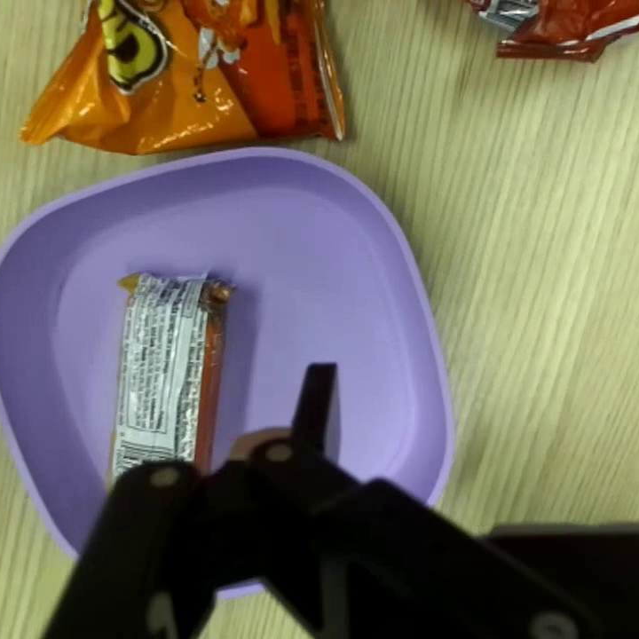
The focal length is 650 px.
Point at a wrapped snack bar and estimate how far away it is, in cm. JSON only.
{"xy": [163, 373], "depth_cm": 26.6}
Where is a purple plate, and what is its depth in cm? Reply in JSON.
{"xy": [324, 232], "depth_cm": 28.5}
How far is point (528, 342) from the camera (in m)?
0.297
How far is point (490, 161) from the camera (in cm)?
28.2
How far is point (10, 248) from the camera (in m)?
0.258
